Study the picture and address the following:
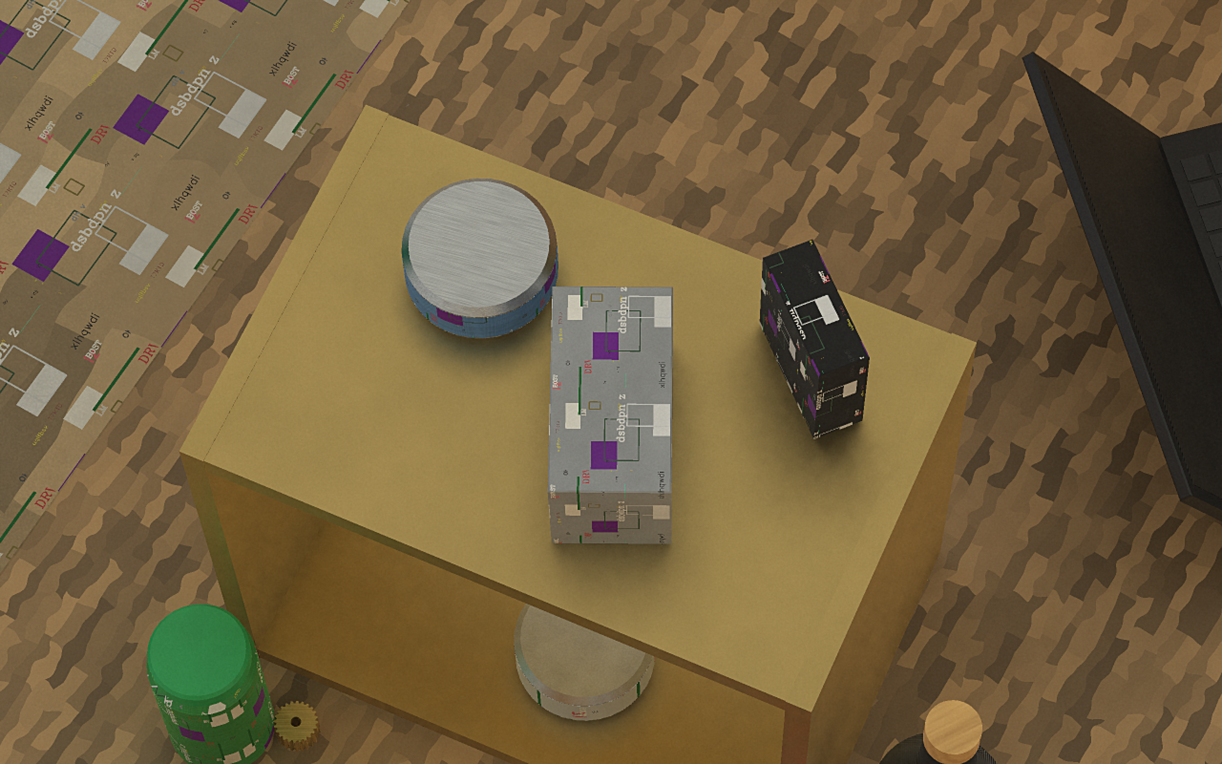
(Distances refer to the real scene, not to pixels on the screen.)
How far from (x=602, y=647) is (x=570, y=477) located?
0.326m

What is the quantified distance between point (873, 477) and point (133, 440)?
56.4 centimetres

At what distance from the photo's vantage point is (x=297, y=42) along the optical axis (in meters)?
3.464

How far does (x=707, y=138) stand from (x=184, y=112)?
3.624 feet

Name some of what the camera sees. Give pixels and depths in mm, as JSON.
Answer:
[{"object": "gear", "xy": [290, 729], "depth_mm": 2249}, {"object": "jar", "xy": [210, 687], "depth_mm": 2140}]

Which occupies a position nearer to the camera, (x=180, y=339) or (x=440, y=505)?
(x=440, y=505)

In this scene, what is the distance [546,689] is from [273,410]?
0.300 m

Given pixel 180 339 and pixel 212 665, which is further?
pixel 180 339

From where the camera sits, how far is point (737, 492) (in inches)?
78.71

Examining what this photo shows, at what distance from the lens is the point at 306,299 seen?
2051mm

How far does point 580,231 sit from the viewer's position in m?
2.066

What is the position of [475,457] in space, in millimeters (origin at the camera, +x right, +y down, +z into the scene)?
(-73, 41, 2010)

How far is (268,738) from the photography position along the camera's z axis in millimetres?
2252

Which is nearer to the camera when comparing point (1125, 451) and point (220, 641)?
point (220, 641)

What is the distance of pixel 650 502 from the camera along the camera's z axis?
193.5 cm

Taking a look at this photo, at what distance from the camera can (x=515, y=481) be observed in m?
2.004

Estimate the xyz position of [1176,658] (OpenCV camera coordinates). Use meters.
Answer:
(0.347, 0.169, 2.278)

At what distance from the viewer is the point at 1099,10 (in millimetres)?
2470
